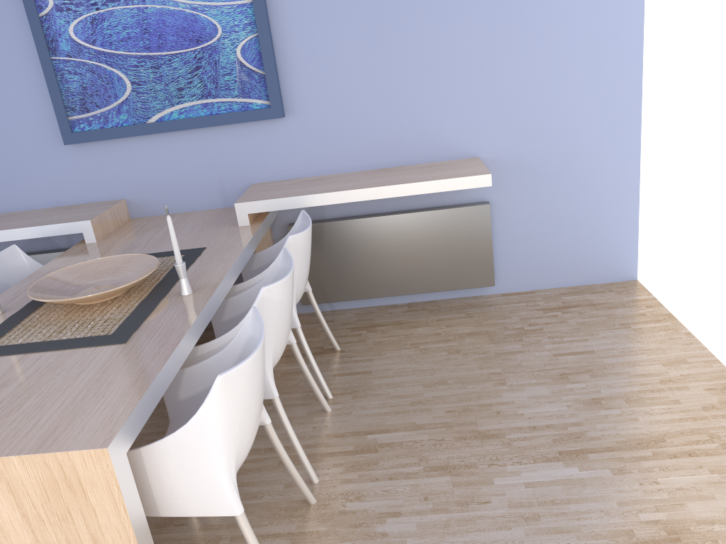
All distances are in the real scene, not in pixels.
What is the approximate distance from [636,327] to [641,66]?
1378 millimetres

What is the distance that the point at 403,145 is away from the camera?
3514mm

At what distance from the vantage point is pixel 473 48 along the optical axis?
3322 millimetres

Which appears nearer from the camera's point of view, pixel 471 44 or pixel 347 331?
pixel 471 44

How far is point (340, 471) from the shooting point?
2.41 metres

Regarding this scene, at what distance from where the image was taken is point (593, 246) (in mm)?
3675

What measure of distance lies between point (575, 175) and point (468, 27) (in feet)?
3.29

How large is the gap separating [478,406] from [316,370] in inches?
29.3

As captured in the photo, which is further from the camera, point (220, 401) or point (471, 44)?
point (471, 44)

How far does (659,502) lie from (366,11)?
2621mm

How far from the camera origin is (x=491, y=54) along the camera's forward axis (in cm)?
333

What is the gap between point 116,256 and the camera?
8.86ft

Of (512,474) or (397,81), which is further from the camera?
(397,81)

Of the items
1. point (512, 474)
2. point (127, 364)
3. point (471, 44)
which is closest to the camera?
point (127, 364)

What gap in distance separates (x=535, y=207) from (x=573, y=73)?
0.75m

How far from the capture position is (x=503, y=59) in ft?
10.9

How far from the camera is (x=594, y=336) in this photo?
3152 millimetres

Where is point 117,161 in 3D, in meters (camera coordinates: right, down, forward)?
(-1.41, -0.64, 3.61)

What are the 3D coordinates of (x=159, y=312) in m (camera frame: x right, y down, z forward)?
(-0.73, 0.15, 2.24)

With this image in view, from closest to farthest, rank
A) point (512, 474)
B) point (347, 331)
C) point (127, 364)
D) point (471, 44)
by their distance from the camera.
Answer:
point (127, 364), point (512, 474), point (471, 44), point (347, 331)

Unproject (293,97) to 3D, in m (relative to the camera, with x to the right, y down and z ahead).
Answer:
(-0.38, -0.96, 3.45)

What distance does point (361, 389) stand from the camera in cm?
296

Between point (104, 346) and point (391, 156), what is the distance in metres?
2.02
